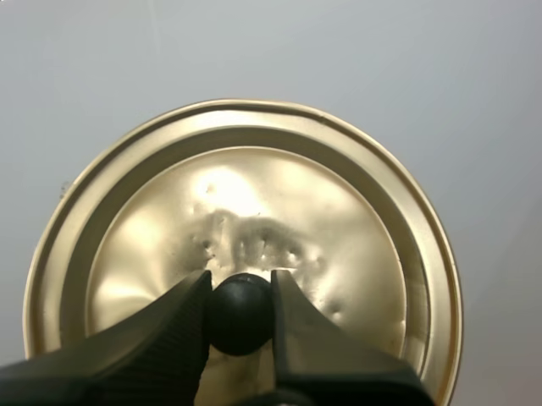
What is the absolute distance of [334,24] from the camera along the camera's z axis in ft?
0.836

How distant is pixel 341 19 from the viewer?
10.07 inches

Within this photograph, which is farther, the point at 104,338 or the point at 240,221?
the point at 240,221

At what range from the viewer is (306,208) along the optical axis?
14.5cm

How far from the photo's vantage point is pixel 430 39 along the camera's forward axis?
252 mm

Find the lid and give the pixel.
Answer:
(255, 187)

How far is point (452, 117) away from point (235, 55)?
0.168 metres

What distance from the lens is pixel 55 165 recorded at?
9.18 inches

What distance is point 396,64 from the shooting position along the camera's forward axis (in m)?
0.248

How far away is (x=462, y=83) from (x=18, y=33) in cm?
34.2

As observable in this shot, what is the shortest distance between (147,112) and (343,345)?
22.3cm

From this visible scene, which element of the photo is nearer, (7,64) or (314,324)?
(314,324)

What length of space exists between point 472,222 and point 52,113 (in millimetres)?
310

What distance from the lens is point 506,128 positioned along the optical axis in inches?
9.34

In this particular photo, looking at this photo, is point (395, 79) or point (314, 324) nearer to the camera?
point (314, 324)

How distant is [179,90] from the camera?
9.60 inches

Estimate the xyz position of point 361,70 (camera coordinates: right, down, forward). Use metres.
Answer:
(0.064, -0.096, 0.247)

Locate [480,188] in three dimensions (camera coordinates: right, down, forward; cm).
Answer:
(14.4, -0.7, 22.9)
